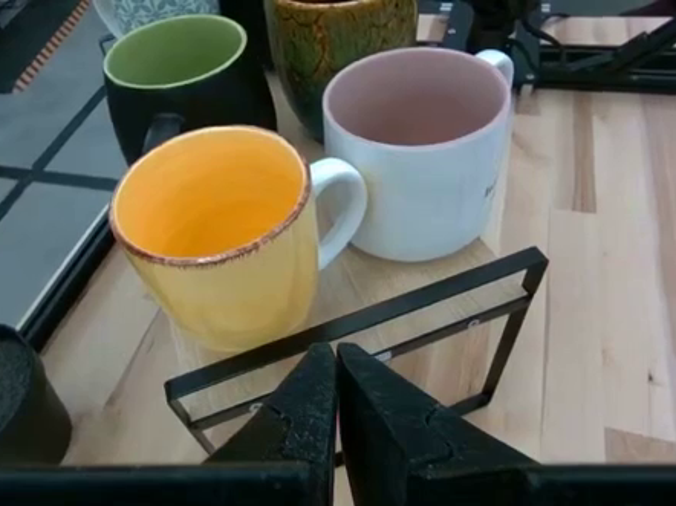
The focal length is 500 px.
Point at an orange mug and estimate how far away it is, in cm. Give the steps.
Position in the image: (216, 237)
Edges: (197, 131), (241, 353)
Apparent span = √((241 − 197)² + (353 − 131)²) = 226 px
Physical span ≈ 11.0 cm
Depth = focal length × physical span / apparent span = 500 × 11.0 / 226 = 24.3 cm
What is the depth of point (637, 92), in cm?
62.6
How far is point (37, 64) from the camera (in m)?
3.102
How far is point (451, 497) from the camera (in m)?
0.048
